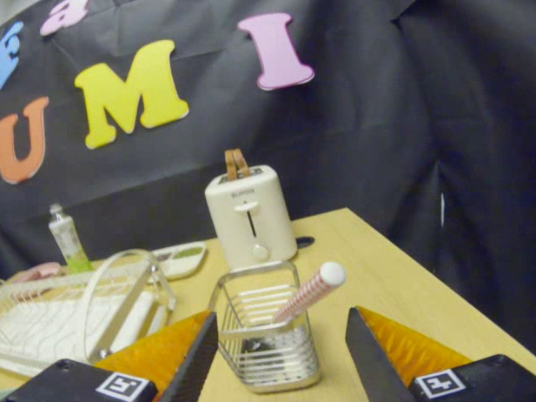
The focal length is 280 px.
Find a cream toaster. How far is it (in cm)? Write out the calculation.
Position in the image: (246, 202)
Edge pixels: (214, 228), (286, 208)
Size in the image = sqrt((286 - 214)^2 + (228 - 208)^2) = 75 px
Actual size: about 11.5 cm
Depth = focal length * actual size / size in the image = 280 * 11.5 / 75 = 42.9 cm
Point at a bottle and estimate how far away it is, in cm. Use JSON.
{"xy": [61, 226], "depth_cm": 45.5}
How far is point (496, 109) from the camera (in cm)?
46.8
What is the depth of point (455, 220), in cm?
75.4
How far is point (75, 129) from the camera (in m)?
0.633
